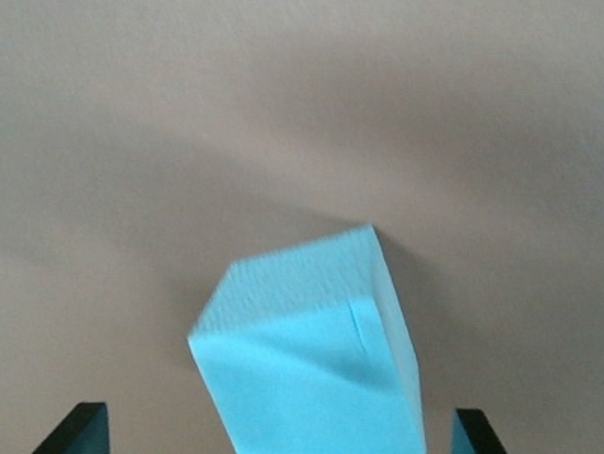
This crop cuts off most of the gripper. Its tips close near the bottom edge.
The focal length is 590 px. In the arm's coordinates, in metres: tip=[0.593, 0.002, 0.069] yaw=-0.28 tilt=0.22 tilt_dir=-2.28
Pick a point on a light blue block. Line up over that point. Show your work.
Light blue block: pixel (302, 349)
Spot straight below the gripper: (288, 405)
Error right in the picture: about 0.005 m
Error up in the picture: about 0.020 m
Picture right, in the arm's axes = (cos(yaw), sin(yaw)) = (cos(-0.28), sin(-0.28)) = (0.961, -0.276)
Picture up, in the arm's axes = (-sin(yaw), cos(yaw)) = (0.276, 0.961)
Move = error right * picture right + error up * picture up = 0.005 * (0.961, -0.276) + 0.020 * (0.276, 0.961) = (0.010, 0.018) m
Goal = tip + move = (0.593, 0.002) + (0.010, 0.018) = (0.603, 0.020) m
Distance to move = sqrt(0.010^2 + 0.018^2) = 0.021 m
Lined up before the move (within 0.02 m)? 0.021 >= 0.02, so no
